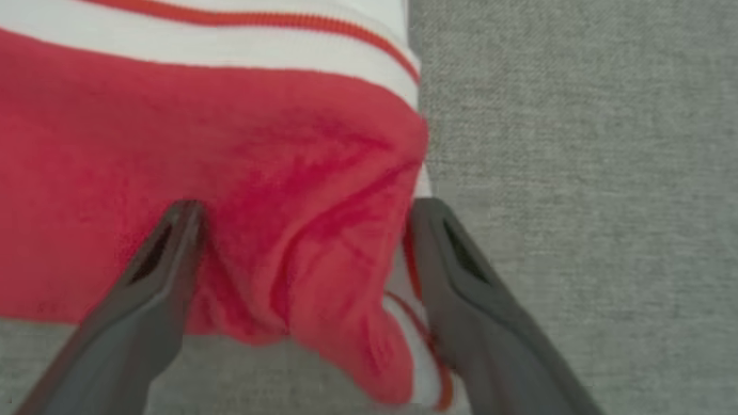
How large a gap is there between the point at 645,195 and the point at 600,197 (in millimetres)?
11

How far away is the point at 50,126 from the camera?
0.304 feet

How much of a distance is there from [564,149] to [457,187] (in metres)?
0.027

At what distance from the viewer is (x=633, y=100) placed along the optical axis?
0.131 meters

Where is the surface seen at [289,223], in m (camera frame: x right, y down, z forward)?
(-0.014, 0.003, 0.091)

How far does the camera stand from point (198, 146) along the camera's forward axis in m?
0.096

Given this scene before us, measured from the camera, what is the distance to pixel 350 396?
10.4 cm

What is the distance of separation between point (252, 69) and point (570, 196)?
0.073 metres

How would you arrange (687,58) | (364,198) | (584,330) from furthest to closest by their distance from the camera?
(687,58), (584,330), (364,198)

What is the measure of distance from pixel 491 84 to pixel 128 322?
0.301ft

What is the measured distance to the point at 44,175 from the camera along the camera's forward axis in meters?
0.092

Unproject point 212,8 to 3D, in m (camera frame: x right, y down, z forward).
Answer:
(-0.031, -0.039, 0.098)

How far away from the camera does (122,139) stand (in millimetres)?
95

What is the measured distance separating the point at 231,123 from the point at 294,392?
52 mm

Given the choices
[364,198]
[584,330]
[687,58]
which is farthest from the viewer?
[687,58]

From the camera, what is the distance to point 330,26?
0.328 feet

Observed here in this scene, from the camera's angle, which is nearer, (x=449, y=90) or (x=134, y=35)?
(x=134, y=35)

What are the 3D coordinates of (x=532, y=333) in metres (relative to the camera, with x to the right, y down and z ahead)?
(0.022, 0.017, 0.079)

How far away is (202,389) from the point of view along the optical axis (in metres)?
0.098

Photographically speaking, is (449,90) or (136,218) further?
(449,90)

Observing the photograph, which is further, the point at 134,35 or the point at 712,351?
the point at 712,351

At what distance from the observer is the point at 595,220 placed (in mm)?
122
